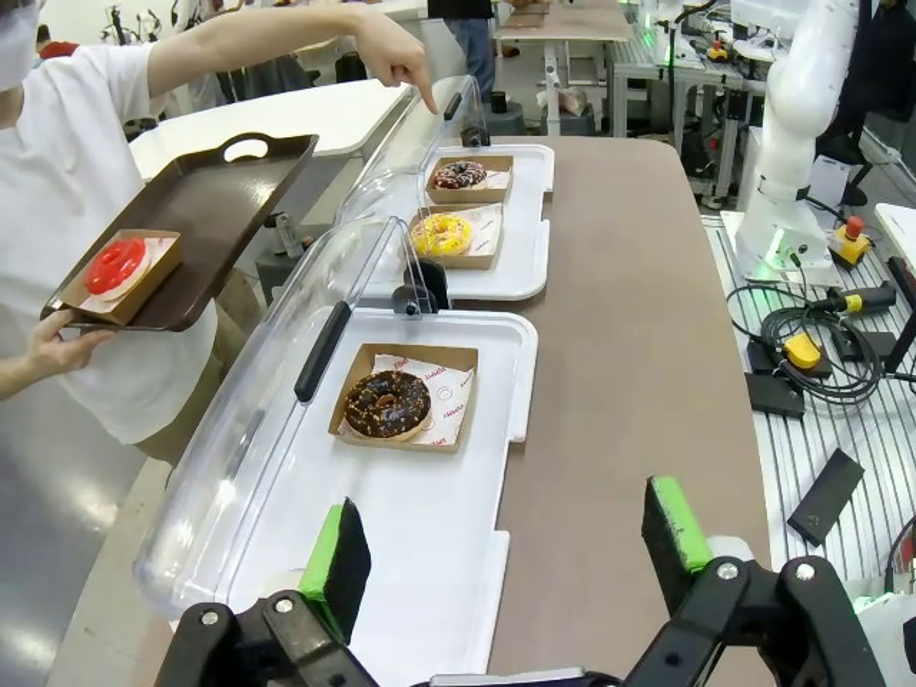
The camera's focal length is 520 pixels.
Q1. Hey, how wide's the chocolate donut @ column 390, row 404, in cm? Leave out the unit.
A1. 9.0

